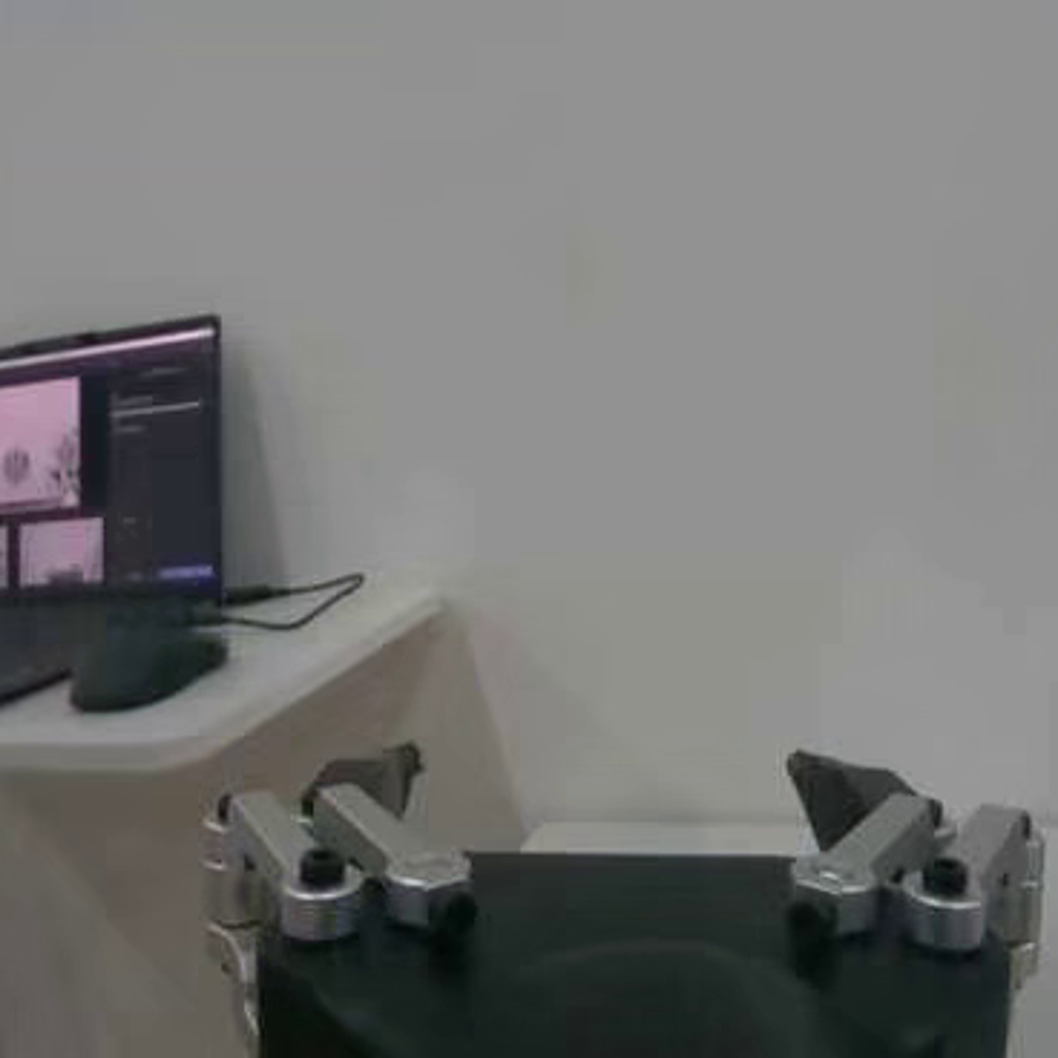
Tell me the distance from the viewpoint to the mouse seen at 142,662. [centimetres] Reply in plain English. Seen from the camera, the mouse seen at 142,662 lies at a depth of 56.2 centimetres.
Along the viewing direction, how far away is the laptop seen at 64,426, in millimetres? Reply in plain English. Relative to the camera, the laptop seen at 64,426 sits at a depth of 852 millimetres.
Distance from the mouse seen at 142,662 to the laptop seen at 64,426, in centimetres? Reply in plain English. The direct distance between the laptop seen at 64,426 and the mouse seen at 142,662 works out to 39.4 centimetres.
